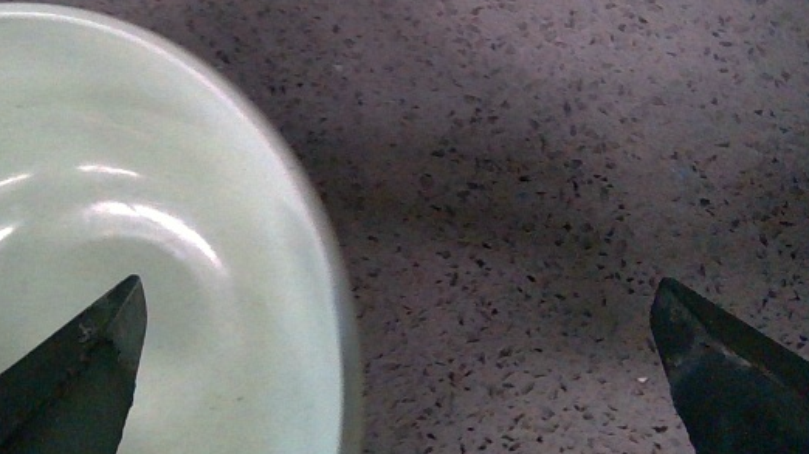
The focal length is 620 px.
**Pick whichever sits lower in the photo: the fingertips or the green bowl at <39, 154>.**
The fingertips are lower in the photo.

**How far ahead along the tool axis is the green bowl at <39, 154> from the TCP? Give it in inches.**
Roughly 1.5 inches.

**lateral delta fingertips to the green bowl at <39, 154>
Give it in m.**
Roughly 0.072 metres to the left for the green bowl at <39, 154>.

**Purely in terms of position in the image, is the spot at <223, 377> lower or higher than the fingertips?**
The spot at <223, 377> is lower in the image.

